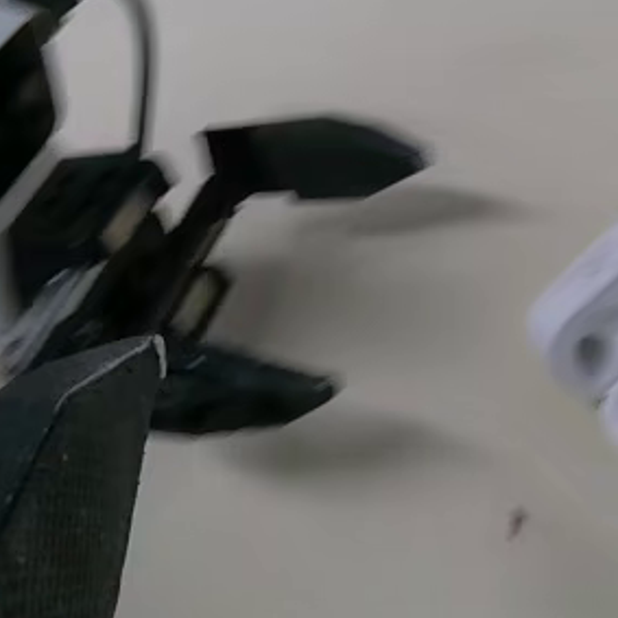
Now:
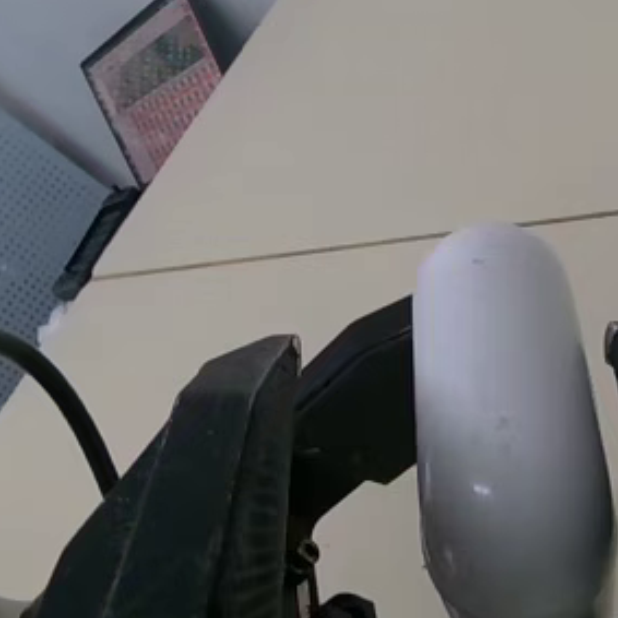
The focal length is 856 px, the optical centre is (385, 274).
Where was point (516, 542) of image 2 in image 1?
moved
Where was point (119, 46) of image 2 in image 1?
out of view
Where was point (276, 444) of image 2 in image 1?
on the gripper
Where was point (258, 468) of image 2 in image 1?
on the gripper
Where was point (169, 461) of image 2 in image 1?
on the gripper
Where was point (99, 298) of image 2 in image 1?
out of view
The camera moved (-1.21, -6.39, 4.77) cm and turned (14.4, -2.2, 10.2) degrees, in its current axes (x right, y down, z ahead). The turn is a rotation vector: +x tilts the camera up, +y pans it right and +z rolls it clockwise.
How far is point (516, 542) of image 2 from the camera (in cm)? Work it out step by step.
Match in image 1: it moved, so can't triangulate
Estimated depth ≈ 8.4 cm
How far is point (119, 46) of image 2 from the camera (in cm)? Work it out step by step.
Match in image 1: out of view, so can't triangulate
Estimated depth ≈ 109.7 cm
